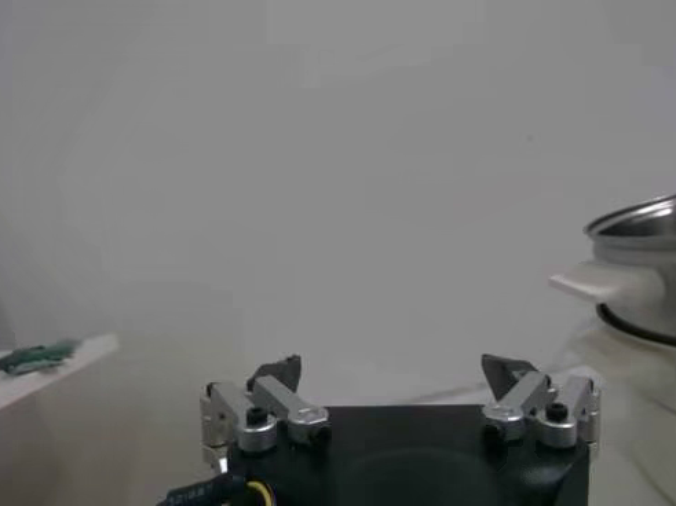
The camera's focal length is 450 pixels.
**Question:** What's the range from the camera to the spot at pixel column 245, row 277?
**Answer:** 25.5 inches

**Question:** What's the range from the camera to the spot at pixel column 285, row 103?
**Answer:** 24.2 inches

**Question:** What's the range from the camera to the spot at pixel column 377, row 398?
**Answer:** 25.6 inches

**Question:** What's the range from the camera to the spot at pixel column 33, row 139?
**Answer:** 25.5 inches

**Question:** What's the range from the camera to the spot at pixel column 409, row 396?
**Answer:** 25.4 inches

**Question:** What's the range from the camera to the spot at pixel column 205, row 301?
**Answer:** 25.8 inches

